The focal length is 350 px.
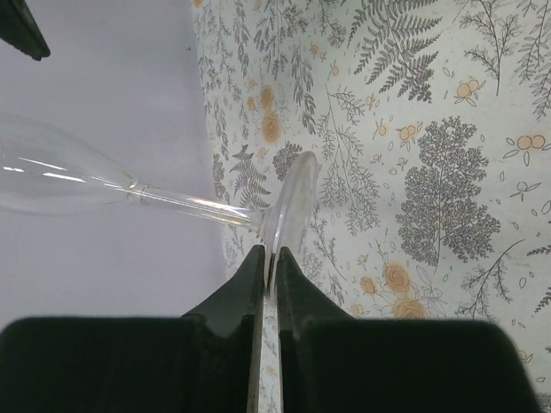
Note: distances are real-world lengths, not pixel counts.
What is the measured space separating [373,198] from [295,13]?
0.776 feet

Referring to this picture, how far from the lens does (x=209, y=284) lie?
634 mm

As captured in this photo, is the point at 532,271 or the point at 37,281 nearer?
the point at 532,271

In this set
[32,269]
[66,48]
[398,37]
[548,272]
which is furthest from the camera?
[66,48]

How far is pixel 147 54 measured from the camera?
574 mm

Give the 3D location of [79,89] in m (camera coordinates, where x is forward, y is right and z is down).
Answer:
(0.510, -0.290, -0.174)

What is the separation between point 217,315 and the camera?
7.7 centimetres

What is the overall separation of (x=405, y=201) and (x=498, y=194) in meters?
0.080

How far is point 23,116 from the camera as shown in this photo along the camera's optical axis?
467 millimetres

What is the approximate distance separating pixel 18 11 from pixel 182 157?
45.5 centimetres

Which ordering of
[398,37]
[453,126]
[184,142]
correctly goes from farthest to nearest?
[184,142]
[398,37]
[453,126]

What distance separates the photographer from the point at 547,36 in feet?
0.741

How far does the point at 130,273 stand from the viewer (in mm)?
548

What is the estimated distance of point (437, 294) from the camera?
0.311m

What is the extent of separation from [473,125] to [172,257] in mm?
487

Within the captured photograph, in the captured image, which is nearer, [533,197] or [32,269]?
[533,197]

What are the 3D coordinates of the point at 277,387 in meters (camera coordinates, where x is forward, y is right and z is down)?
(0.549, 0.003, 0.292)

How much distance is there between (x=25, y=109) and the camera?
0.469m

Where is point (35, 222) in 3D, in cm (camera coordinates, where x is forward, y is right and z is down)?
(47.2, -32.9, 2.3)

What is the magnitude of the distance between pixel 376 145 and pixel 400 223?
80 millimetres

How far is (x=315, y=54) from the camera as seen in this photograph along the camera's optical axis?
1.270ft

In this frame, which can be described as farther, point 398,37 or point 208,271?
point 208,271

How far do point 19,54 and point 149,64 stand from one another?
0.178m
